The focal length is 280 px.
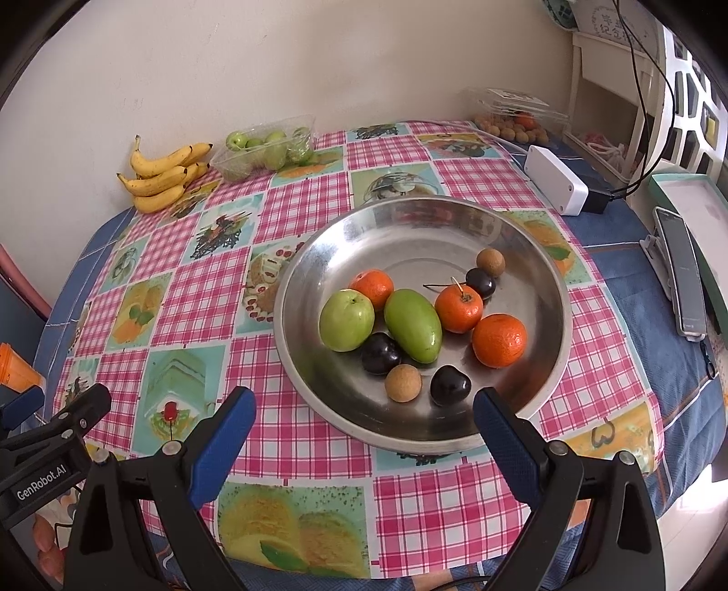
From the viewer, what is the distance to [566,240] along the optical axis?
0.24m

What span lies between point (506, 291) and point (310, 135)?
367mm

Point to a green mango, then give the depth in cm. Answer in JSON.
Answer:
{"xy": [413, 324], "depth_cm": 18.2}

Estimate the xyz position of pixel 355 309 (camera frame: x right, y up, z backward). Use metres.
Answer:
(-0.005, 0.002, -0.177)

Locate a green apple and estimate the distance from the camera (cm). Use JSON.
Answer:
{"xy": [347, 320], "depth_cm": 17.6}

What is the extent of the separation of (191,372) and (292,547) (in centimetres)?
17.6

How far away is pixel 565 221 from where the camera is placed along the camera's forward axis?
0.26m

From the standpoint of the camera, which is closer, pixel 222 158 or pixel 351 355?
pixel 351 355

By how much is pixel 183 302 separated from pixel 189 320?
0.116 ft

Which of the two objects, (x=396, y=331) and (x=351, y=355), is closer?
(x=396, y=331)

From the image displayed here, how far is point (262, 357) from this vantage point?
22.2cm

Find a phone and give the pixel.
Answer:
(685, 272)

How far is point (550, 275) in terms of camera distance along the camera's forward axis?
0.612ft

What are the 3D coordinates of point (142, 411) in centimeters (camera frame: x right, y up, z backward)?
(-22.3, -10.0, -20.4)

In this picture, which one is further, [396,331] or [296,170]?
[296,170]

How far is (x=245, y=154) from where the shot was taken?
0.36 meters

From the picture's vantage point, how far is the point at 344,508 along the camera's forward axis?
147 mm

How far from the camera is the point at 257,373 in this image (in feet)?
0.70

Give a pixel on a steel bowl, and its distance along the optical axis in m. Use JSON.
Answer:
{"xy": [410, 227], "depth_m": 0.267}

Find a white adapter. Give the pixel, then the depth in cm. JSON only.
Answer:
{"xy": [555, 179], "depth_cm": 25.5}

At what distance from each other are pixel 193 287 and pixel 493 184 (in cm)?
39.3

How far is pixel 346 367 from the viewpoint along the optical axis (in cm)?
20.4
